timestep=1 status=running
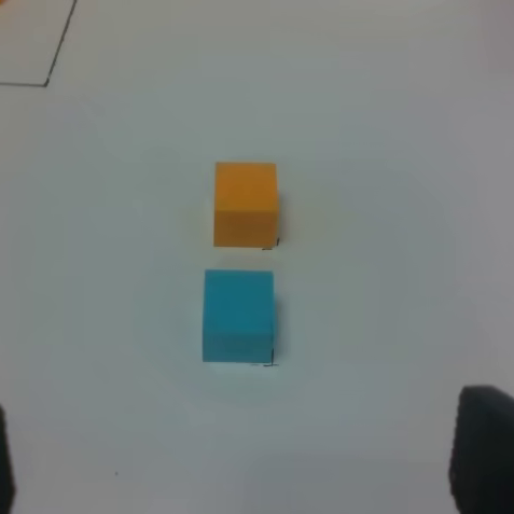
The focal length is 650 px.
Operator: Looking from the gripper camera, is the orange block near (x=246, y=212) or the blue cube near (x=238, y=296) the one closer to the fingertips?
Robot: The blue cube.
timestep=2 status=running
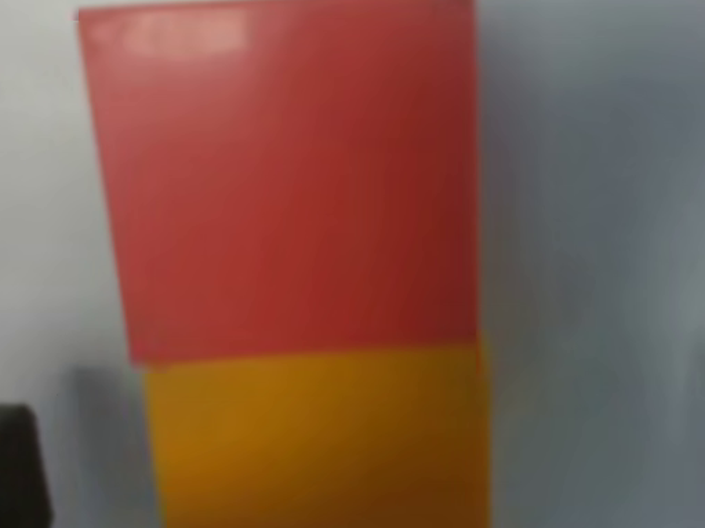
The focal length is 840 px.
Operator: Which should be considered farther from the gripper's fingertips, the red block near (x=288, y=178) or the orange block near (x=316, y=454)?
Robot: The red block.
